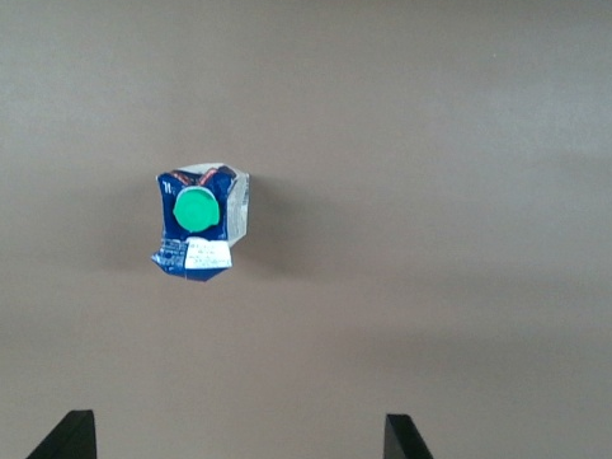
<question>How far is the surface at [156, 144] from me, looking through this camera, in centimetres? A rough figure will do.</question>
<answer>55 centimeters.</answer>
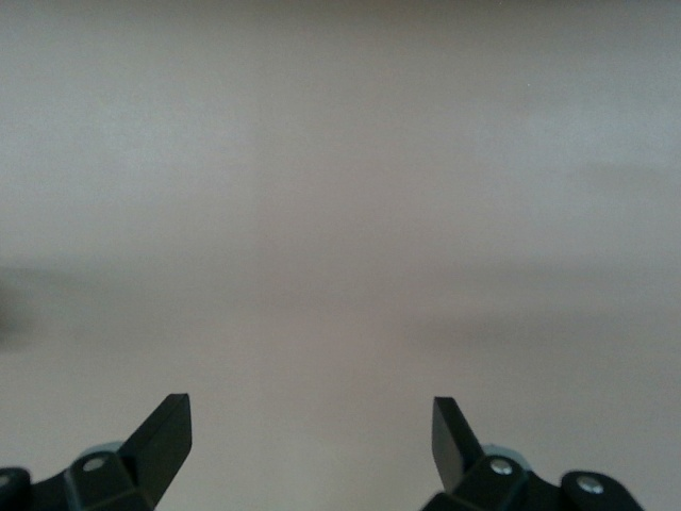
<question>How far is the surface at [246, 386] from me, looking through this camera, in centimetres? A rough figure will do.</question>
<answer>60 centimeters.</answer>
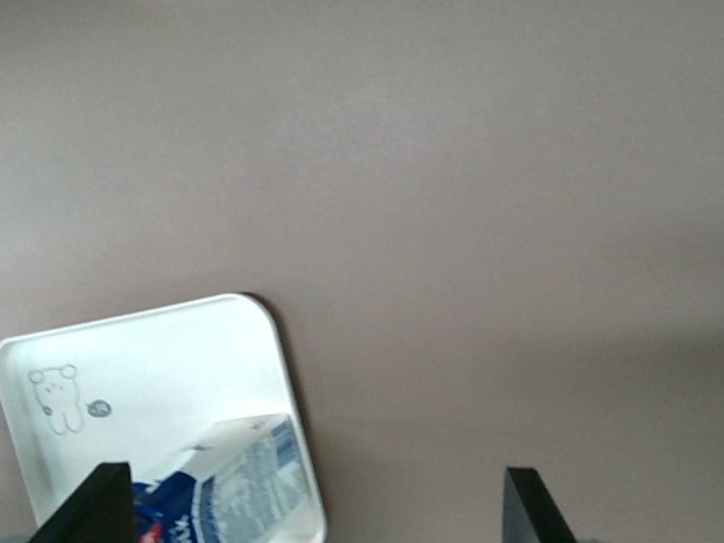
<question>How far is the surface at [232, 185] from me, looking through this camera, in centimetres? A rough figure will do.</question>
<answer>47 centimeters.</answer>
